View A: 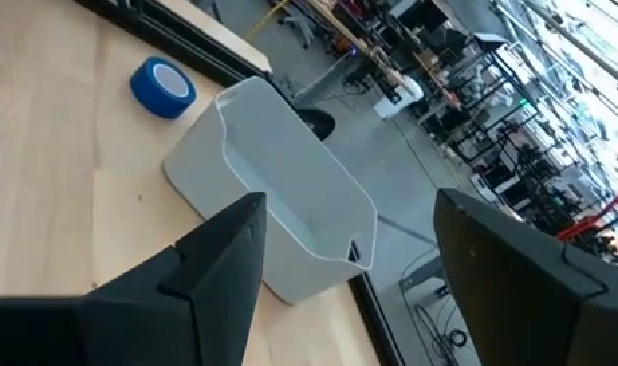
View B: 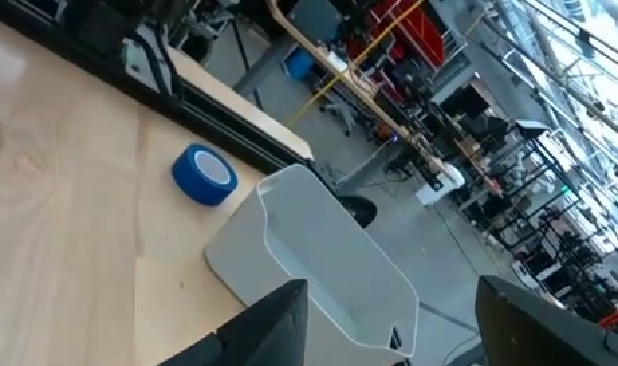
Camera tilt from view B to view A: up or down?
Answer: Down.
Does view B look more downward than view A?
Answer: No.
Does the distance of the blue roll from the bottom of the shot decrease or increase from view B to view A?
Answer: Increase.
